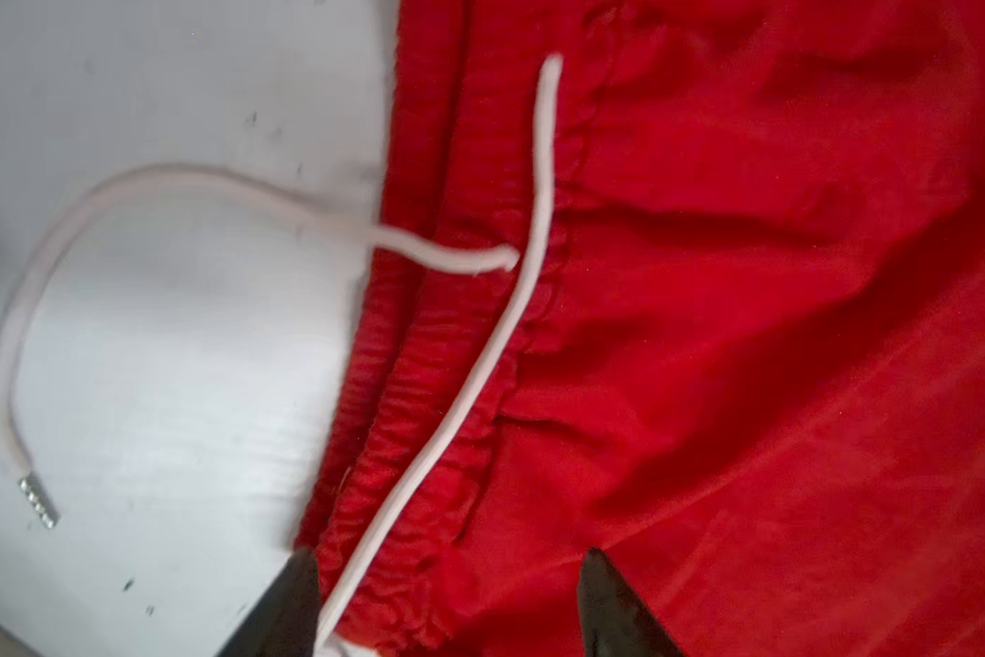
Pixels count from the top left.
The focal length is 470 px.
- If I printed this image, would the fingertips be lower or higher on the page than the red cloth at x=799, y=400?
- The fingertips are lower in the image.
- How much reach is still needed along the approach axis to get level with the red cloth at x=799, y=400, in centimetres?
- The remaining forward travel before the fingers are even with the red cloth at x=799, y=400 is 8.3 cm.
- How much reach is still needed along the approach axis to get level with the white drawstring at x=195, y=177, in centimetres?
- The remaining forward travel before the fingers are even with the white drawstring at x=195, y=177 is 8.4 cm.
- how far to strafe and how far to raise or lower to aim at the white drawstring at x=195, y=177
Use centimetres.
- The alignment correction needed for the white drawstring at x=195, y=177 in the tool frame is 7.5 cm to the left and 5.5 cm up.
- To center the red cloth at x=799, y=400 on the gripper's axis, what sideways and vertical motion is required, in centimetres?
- Aligning the claw with the red cloth at x=799, y=400 in the end effector's frame takes 13.8 cm to the right and 2.5 cm down.
